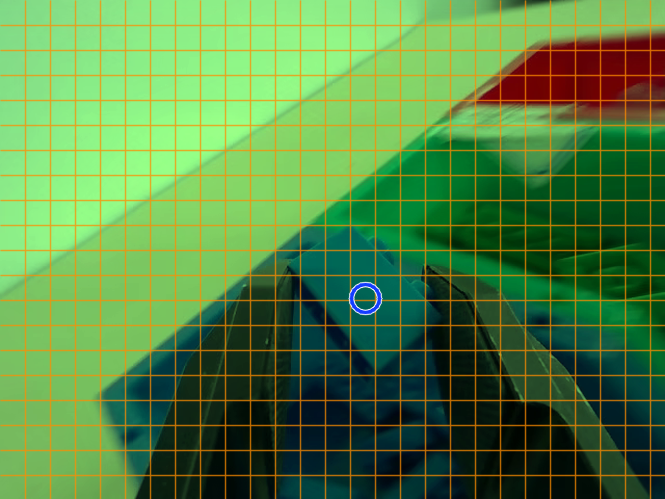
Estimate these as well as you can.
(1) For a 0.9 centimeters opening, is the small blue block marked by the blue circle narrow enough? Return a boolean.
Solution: false
